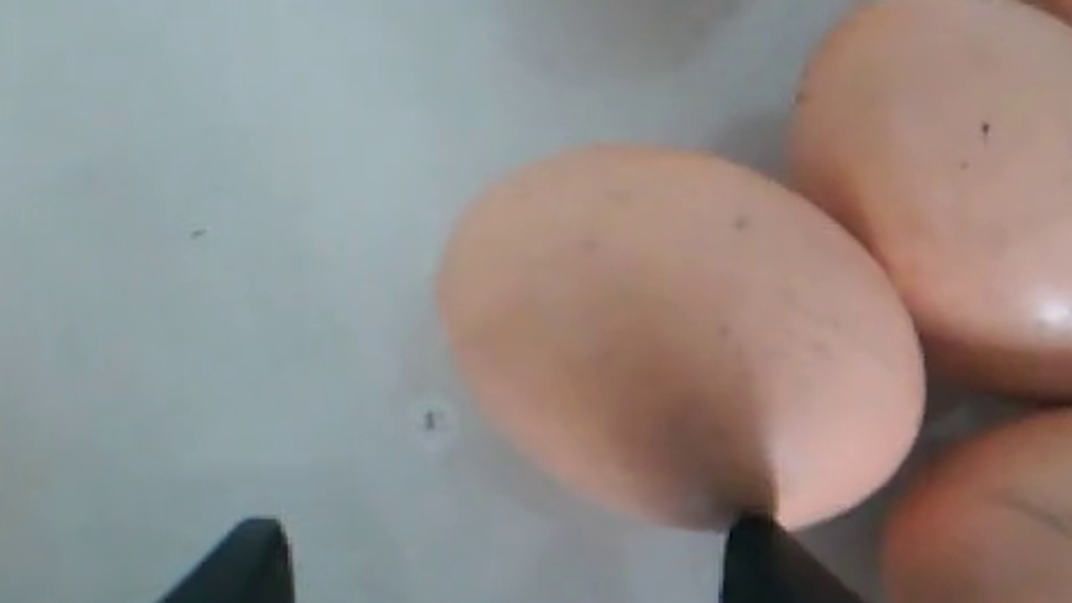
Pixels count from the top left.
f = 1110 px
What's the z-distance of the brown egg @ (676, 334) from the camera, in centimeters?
Maybe 11.6 centimeters.
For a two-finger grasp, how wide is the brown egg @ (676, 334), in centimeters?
About 5.6 centimeters, judging by the image.
